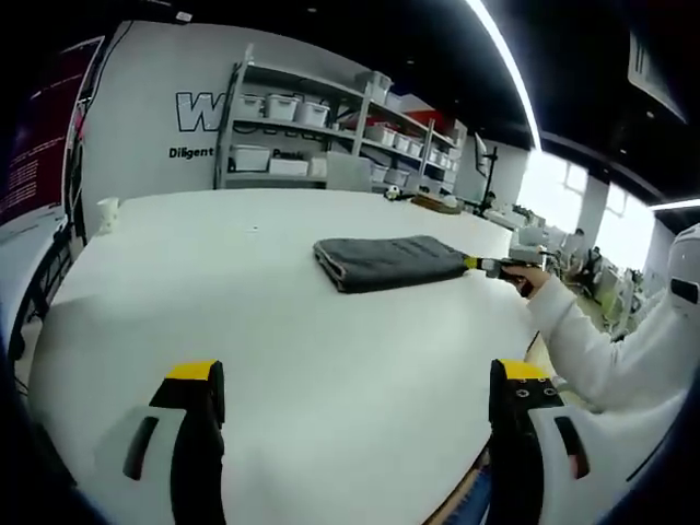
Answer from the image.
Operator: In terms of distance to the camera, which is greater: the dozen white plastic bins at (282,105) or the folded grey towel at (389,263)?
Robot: The dozen white plastic bins.
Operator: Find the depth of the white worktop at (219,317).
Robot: Approximately 244 mm.
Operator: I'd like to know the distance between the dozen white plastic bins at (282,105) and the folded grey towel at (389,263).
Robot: Approximately 2124 mm.
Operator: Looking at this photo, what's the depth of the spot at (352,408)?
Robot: Approximately 178 mm.
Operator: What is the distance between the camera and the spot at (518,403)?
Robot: Approximately 62 mm.
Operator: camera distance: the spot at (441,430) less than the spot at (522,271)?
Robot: Yes.
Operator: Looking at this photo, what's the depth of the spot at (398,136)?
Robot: Approximately 2980 mm.
